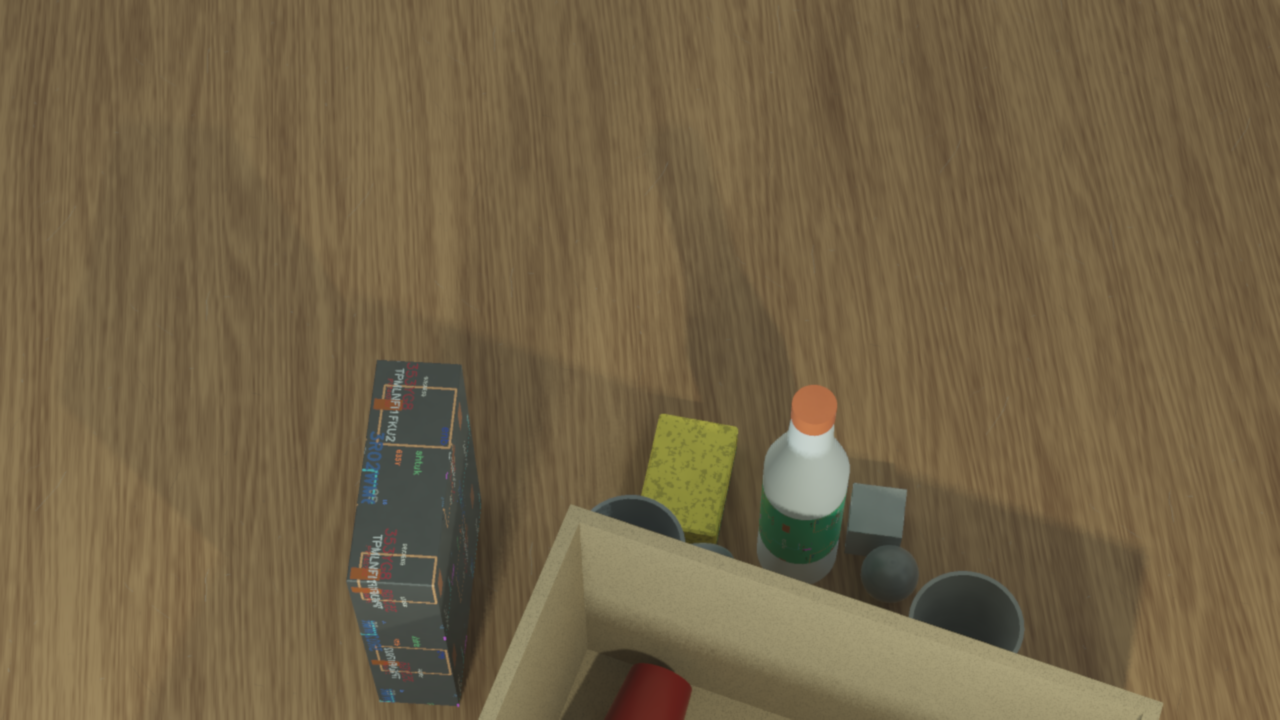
In this picture, how far from the camera is the ball seen at (889, 574) (meters)? Answer: 1.73 m
Between the ball seen at (889, 574) and the sponge seen at (692, 473), what's the distance (meters)? Answer: 0.17 m
Range to the bottle seen at (804, 491) (meters)? Answer: 1.64 m
camera to the spot at (393, 681) distance pls
Give it in meters. Answer: 1.69 m
